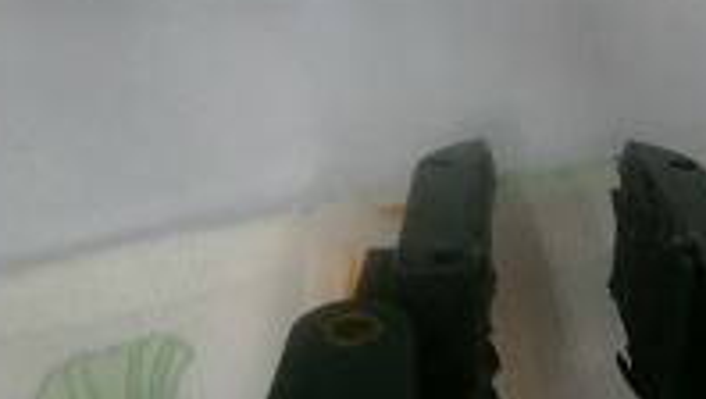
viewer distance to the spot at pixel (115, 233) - 12.9 cm
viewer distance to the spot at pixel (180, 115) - 13.1 cm
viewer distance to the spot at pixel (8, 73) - 13.4 cm
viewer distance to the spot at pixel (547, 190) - 12.5 cm
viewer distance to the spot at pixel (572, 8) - 12.8 cm
